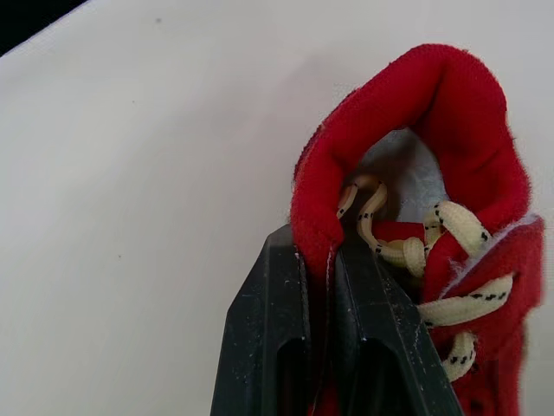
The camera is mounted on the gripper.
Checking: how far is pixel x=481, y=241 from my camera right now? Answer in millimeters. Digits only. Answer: 73
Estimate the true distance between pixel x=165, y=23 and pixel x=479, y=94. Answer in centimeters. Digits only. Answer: 12.1
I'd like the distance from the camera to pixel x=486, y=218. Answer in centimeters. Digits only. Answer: 7.6
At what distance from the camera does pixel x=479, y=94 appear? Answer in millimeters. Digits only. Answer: 81
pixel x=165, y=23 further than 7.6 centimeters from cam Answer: yes
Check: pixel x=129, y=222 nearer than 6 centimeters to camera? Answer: no
